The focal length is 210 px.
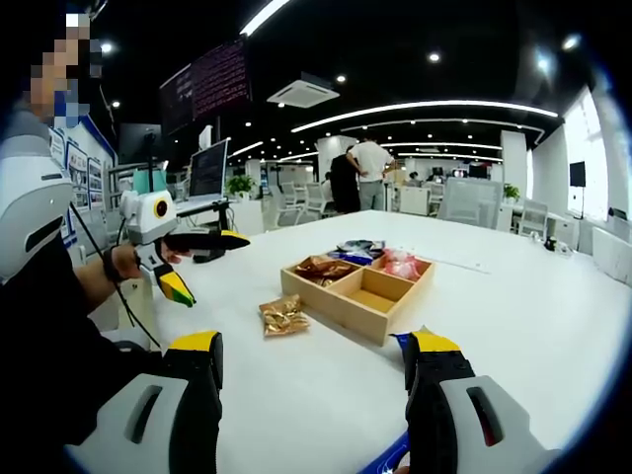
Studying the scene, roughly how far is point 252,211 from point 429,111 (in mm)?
4522

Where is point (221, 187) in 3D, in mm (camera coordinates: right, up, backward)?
(-365, 211, -743)

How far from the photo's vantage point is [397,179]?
5.136 m

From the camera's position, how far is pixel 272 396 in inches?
6.40

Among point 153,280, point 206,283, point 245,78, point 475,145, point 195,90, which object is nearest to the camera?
point 153,280

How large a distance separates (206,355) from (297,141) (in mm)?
5808

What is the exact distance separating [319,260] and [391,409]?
26.4cm

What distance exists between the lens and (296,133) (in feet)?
16.759

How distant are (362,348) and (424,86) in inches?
162.66

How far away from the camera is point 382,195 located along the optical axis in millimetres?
2947

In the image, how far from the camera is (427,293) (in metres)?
0.330

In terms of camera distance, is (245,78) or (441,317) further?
(245,78)

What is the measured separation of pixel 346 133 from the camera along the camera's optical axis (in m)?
5.413

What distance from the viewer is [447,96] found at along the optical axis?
2570 mm

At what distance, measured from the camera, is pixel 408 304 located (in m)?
0.262

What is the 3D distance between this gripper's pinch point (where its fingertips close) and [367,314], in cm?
12.4

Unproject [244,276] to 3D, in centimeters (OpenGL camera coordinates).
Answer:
(-15.4, -7.9, -43.4)

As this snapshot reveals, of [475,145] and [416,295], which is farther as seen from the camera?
[475,145]

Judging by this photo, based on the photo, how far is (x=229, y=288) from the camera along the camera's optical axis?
0.384 m

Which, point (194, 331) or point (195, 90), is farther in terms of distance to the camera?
point (195, 90)

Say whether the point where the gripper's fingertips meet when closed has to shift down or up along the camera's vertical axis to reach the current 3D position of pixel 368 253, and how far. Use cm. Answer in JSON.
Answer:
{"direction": "up", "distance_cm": 3.2}

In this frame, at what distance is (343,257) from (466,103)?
428.8 centimetres

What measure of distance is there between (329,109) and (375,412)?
16.793ft

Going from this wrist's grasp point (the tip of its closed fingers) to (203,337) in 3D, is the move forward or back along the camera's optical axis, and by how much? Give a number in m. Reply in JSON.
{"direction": "back", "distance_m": 0.037}

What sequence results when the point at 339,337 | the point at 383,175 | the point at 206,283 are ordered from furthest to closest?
the point at 383,175 → the point at 206,283 → the point at 339,337

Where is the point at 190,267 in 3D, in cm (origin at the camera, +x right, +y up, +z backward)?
(-33.5, -7.1, -48.6)

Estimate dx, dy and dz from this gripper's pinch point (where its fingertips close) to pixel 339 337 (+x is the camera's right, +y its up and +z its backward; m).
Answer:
(0.021, -0.071, -0.124)
